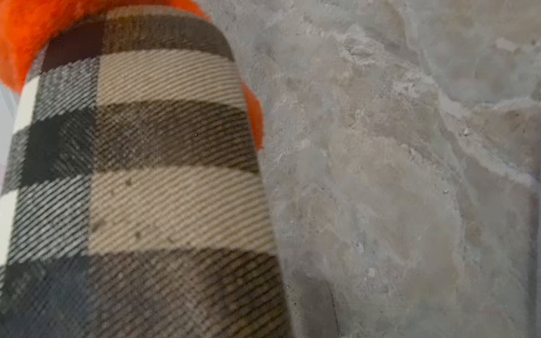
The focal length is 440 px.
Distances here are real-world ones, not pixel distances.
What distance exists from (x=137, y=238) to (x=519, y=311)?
24.1cm

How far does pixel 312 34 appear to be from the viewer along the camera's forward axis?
0.382 metres

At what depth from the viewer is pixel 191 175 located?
8.5cm

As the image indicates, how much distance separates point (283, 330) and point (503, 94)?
24.0 centimetres

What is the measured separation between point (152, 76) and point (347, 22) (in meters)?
0.291

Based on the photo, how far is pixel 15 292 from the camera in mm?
72

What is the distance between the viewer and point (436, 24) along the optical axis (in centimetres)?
31.2

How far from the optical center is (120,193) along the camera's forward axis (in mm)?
80

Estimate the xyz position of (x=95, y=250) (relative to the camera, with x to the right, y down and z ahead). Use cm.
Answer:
(-3.1, 1.4, 7.5)

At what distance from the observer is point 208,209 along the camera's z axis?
0.273 ft

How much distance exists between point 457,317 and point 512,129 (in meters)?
0.097

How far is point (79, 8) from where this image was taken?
9.7cm

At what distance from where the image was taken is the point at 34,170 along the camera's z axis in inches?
3.28

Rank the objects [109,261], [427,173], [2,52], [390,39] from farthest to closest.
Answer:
[390,39] > [427,173] > [2,52] > [109,261]

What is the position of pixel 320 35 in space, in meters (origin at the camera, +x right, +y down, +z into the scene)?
(0.036, -0.101, 0.376)

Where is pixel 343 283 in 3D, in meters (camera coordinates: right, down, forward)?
(0.043, 0.071, 0.338)

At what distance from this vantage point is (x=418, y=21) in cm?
32.1

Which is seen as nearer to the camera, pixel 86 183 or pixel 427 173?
pixel 86 183

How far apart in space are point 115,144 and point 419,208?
251mm

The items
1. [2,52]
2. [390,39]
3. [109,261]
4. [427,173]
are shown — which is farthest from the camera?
[390,39]

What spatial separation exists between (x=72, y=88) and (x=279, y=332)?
0.062 metres

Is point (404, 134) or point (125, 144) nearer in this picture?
point (125, 144)

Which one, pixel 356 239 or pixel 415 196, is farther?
pixel 356 239
